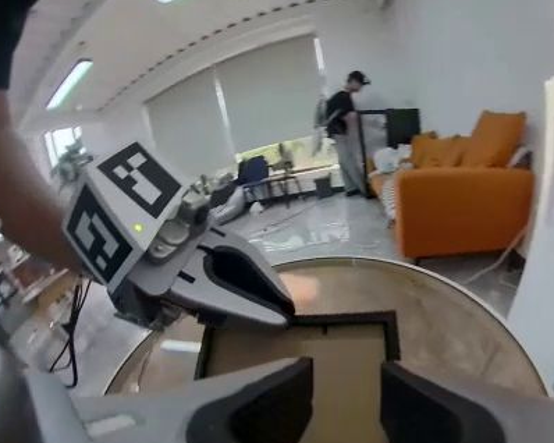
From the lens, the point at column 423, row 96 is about 1.81 m away.
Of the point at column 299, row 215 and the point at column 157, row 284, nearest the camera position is the point at column 157, row 284.
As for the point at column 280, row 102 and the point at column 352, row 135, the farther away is the point at column 280, row 102.
